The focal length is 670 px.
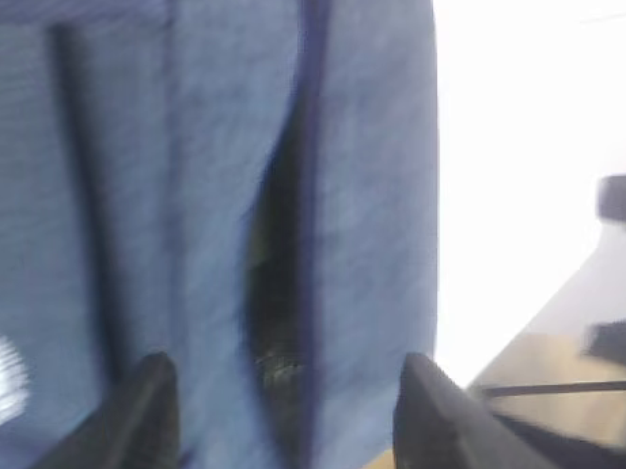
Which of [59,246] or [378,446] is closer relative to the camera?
[59,246]

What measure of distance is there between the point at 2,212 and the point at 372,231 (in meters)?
0.132

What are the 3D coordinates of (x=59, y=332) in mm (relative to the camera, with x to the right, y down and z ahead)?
(-69, 27, 180)

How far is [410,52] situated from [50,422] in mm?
183

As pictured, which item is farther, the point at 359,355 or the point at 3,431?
the point at 359,355

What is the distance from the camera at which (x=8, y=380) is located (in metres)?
0.181

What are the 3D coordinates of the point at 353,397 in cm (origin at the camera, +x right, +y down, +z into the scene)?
(1.5, 6.1, 25.3)

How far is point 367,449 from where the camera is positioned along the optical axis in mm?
265

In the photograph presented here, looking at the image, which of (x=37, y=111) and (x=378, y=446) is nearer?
(x=37, y=111)

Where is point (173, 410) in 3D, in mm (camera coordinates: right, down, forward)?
(-23, 29, 110)

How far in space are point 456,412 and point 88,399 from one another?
0.121 m

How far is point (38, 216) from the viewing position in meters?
0.173

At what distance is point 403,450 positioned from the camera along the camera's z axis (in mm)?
112

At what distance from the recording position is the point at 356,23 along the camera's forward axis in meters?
0.246

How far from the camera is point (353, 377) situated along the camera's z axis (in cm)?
25.2

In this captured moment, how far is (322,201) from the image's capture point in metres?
0.242

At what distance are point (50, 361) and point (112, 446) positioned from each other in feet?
0.352

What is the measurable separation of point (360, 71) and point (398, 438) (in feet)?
0.534

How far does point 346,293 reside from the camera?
0.812ft

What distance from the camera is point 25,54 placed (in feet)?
0.544
